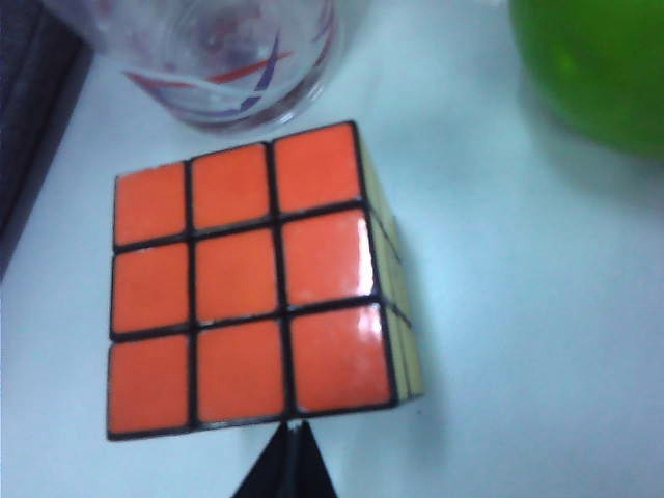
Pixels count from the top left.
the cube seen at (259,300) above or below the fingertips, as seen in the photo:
above
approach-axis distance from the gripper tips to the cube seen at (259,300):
13 millimeters
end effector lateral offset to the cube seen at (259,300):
left: 7 millimeters
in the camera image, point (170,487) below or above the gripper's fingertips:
below
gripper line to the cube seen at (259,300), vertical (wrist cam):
up: 23 millimeters
